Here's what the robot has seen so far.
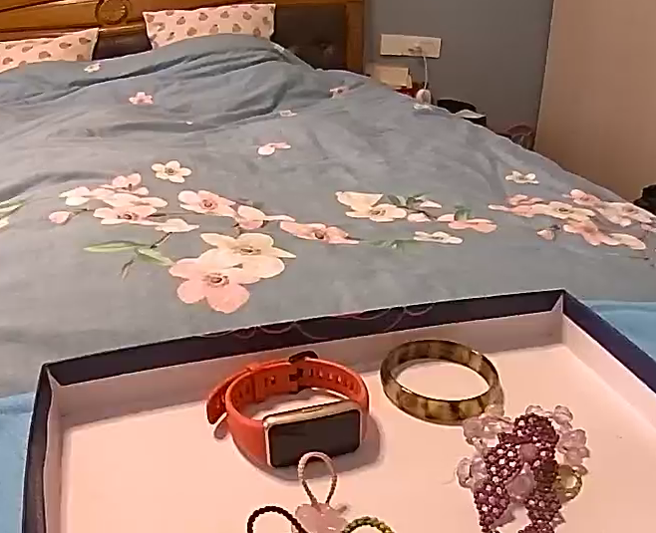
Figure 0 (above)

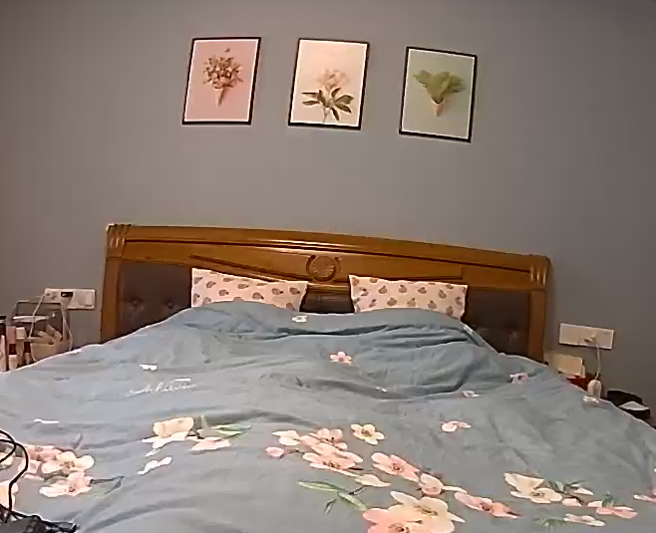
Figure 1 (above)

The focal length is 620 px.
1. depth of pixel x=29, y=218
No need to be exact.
2557 millimeters
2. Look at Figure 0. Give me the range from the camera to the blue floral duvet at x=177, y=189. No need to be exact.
828 millimeters
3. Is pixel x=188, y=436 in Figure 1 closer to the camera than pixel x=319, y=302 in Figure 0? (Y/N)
N
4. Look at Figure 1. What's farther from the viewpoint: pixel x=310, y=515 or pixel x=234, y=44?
Pixel x=234, y=44
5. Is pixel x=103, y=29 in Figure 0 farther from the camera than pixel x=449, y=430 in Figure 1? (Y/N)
Y
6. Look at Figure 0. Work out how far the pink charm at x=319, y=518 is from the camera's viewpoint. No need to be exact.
219 millimeters
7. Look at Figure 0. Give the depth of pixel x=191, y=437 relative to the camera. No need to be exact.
269 millimeters
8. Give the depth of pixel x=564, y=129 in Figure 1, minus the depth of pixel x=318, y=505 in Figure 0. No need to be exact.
2260 millimeters
